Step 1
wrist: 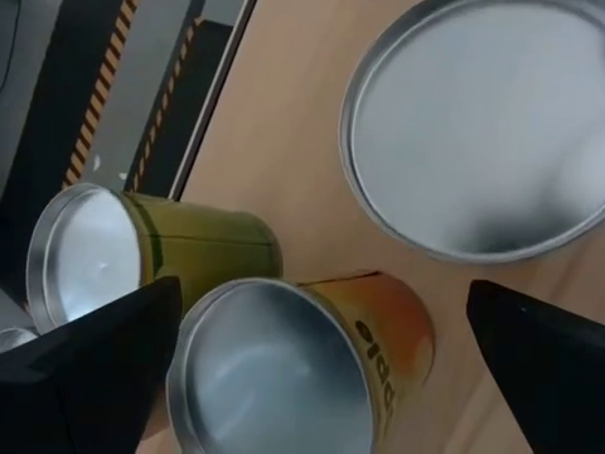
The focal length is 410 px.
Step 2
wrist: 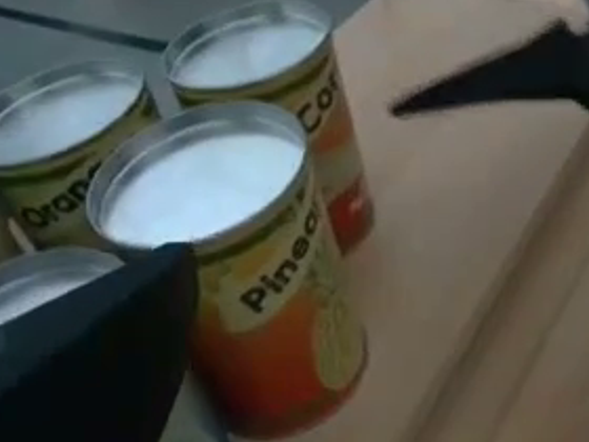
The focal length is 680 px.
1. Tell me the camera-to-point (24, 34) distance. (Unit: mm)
2847
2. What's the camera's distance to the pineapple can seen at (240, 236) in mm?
190
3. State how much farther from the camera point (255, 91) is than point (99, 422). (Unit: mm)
160
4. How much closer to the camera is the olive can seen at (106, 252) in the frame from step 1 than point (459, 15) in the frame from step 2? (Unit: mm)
298
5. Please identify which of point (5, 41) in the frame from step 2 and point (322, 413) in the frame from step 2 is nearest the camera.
point (322, 413) in the frame from step 2
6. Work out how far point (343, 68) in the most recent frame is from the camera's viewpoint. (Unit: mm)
423
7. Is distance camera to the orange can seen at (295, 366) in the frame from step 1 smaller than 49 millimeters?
No
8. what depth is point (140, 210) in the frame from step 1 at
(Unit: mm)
143
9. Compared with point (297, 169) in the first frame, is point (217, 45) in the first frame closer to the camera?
No
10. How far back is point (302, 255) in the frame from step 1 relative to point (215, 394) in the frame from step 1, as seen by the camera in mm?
98
